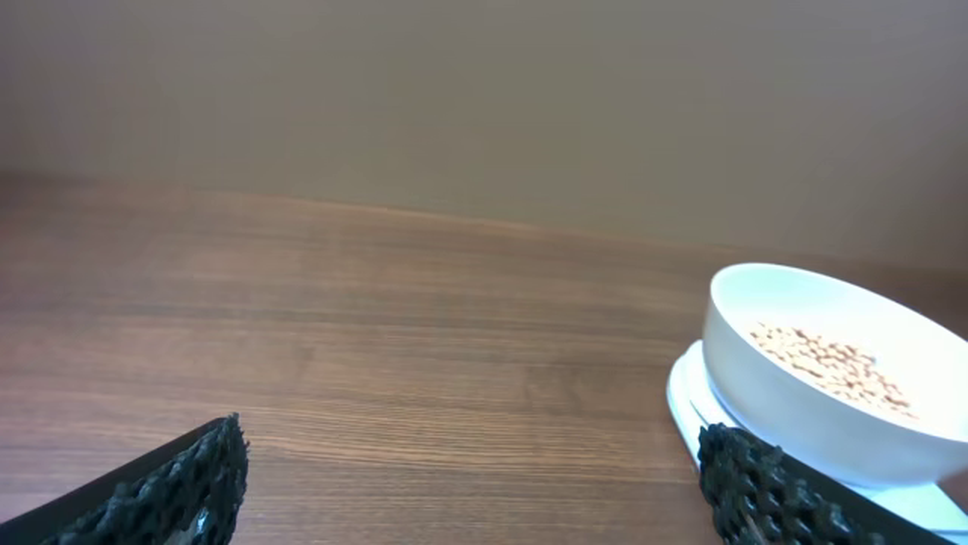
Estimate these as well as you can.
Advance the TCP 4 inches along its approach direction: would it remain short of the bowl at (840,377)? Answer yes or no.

Yes

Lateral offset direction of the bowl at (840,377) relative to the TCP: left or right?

right

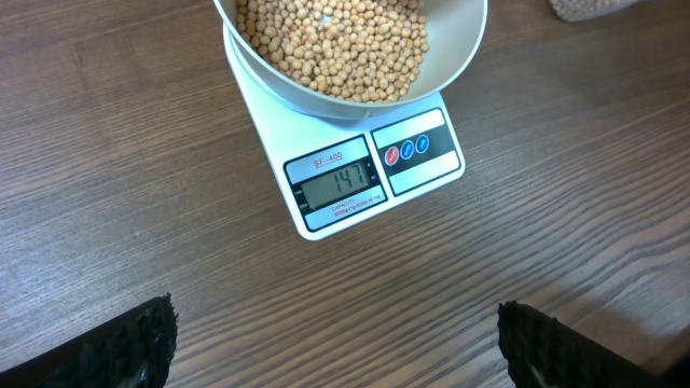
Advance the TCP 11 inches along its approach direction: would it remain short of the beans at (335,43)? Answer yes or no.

No

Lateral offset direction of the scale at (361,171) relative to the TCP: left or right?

right

